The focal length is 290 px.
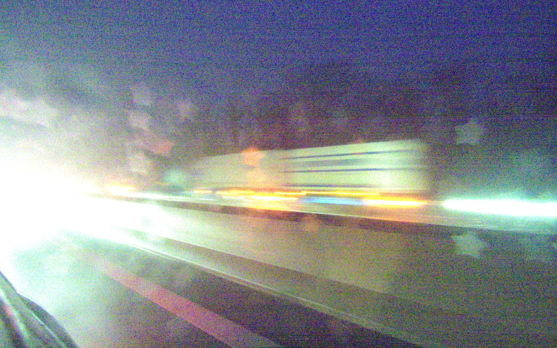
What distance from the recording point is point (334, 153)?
17.4 meters

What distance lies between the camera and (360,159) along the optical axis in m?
16.4

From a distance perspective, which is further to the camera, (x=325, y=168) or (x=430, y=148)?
(x=325, y=168)

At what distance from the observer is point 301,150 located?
68.1 feet

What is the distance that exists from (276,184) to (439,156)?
33.8ft

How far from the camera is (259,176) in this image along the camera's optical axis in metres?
21.5

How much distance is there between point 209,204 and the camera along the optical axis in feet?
25.9

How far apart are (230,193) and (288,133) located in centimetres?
5606

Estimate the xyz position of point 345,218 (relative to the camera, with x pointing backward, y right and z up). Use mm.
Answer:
(-16778, 4166, -2552)

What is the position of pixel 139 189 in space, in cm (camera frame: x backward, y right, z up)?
(-2896, -1347, -160)

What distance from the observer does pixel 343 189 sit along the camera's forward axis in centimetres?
1702

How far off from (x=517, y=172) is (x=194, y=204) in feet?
142

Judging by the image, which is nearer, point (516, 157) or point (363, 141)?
point (363, 141)

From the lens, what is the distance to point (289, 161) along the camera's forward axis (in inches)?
777

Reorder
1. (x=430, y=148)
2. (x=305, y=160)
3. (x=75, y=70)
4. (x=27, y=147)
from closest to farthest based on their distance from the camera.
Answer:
1. (x=75, y=70)
2. (x=27, y=147)
3. (x=430, y=148)
4. (x=305, y=160)

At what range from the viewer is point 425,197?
14.6 metres

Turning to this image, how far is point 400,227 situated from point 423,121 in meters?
44.5

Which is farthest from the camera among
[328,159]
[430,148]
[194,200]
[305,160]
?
[305,160]

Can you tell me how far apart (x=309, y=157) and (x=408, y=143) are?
6.04 metres

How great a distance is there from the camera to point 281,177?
20.1 m

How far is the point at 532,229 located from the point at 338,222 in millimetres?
13481

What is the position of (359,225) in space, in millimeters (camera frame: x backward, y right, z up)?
(-16022, 4724, -2815)

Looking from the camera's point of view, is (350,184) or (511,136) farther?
(511,136)
